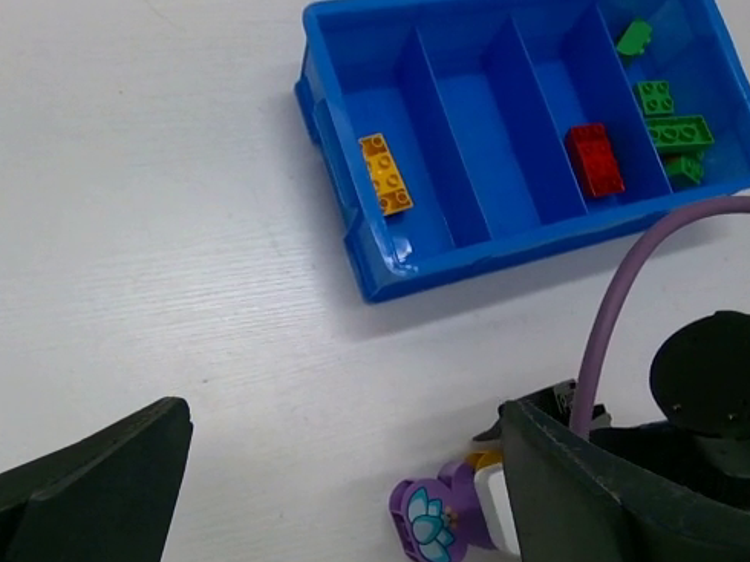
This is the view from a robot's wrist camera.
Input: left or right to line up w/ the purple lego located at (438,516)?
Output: right
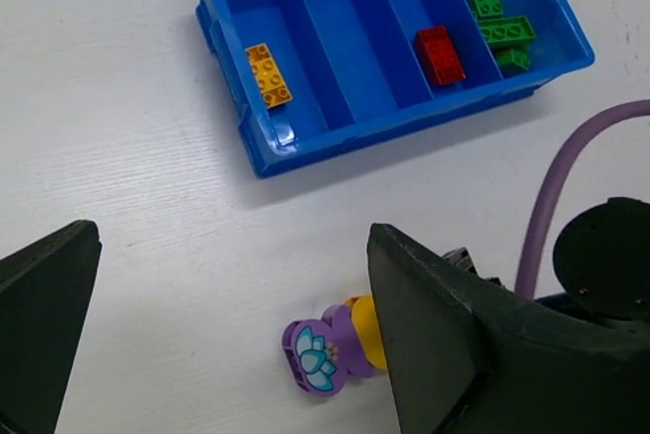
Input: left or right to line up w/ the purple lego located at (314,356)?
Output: right
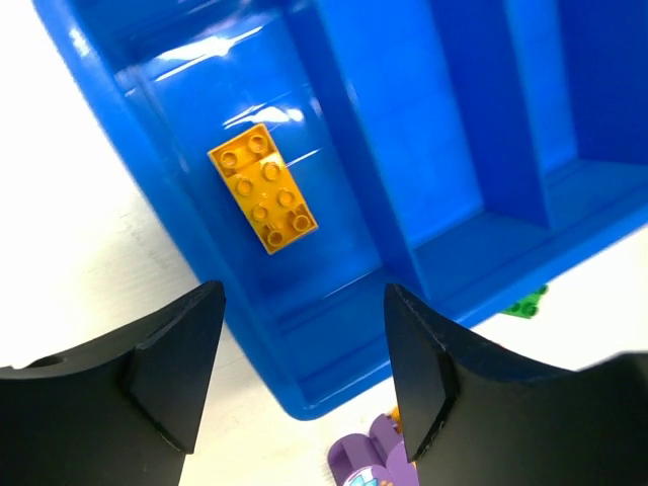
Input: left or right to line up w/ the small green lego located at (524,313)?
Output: right
